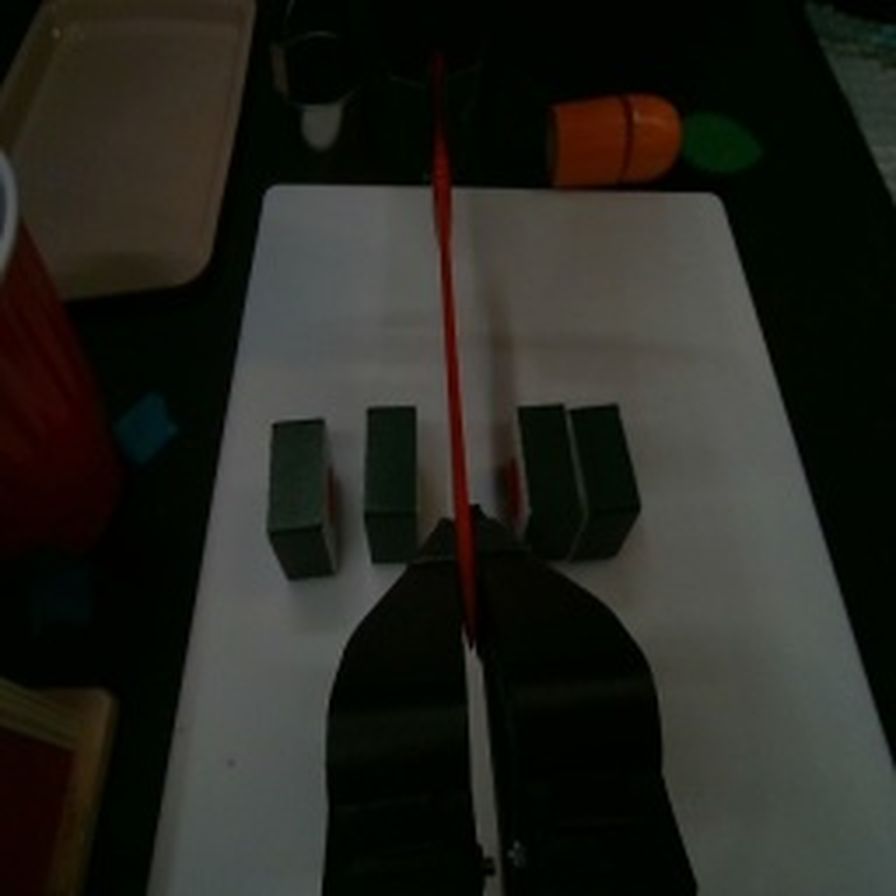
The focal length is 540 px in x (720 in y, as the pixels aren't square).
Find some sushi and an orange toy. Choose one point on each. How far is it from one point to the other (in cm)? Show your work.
Sushi: pixel (393, 484), depth ≈ 20.1 cm
Orange toy: pixel (614, 134), depth ≈ 30.8 cm
Difference across the image ≈ 18.7 cm
Depth difference = 30.8 - 20.1 = 10.7 cm
Straight-line distance = sqrt(difference across the image^2 + depth difference^2) = sqrt(18.7^2 + 10.7^2) = 21.5 cm
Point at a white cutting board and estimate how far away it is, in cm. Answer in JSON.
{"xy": [488, 334], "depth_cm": 28.0}
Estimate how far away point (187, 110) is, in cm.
34.2
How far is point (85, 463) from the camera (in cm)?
21.2
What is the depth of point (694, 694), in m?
0.21
